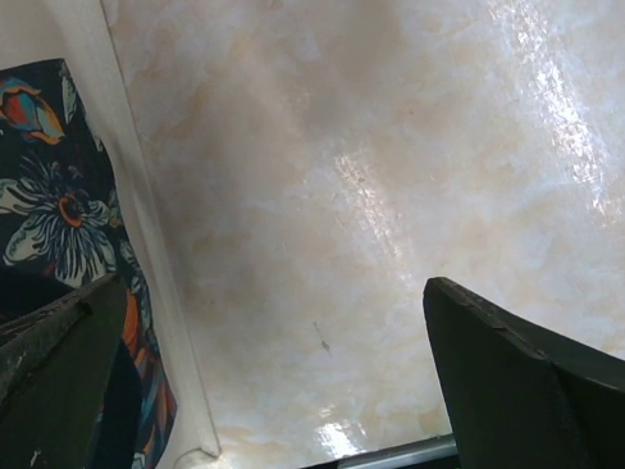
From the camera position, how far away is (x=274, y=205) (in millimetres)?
279

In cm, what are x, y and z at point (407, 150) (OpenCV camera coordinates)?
(4.8, -4.2, 25.3)

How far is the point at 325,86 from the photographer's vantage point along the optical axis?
248mm

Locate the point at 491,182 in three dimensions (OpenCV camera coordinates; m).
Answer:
(0.088, -0.026, 0.252)

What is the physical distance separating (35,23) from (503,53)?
0.715ft

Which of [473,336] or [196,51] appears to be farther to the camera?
[196,51]

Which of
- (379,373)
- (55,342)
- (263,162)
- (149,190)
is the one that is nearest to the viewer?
(55,342)

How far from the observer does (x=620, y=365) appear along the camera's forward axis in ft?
0.285

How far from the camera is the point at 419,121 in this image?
9.69 inches

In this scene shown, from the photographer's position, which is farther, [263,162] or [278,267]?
[278,267]

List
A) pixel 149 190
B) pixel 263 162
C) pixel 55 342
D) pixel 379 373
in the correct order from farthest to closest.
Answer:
pixel 379 373 > pixel 149 190 > pixel 263 162 > pixel 55 342

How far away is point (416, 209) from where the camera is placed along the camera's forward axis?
26.4 centimetres

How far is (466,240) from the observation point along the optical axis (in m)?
0.266

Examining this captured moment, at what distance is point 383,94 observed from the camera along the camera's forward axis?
24.4cm

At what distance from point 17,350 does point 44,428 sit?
2.0 centimetres

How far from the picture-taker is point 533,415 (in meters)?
0.089

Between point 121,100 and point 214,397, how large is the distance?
0.205 m

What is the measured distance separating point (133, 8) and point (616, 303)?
291 mm

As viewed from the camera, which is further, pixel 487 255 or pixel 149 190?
pixel 149 190

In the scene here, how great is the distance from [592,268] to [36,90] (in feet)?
0.919

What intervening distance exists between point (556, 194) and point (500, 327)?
168 mm

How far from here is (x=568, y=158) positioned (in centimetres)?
24.0

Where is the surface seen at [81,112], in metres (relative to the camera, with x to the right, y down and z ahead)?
(-0.118, -0.062, 0.247)
